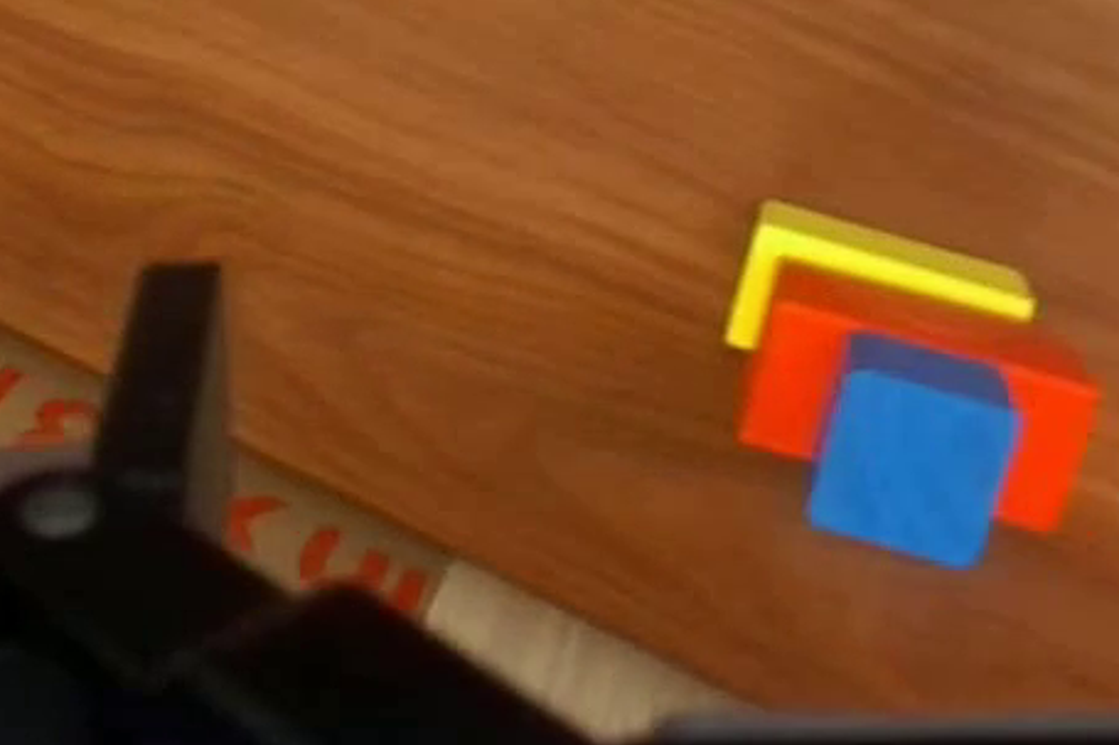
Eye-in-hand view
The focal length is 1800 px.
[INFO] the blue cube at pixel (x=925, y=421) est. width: 1.2 inches
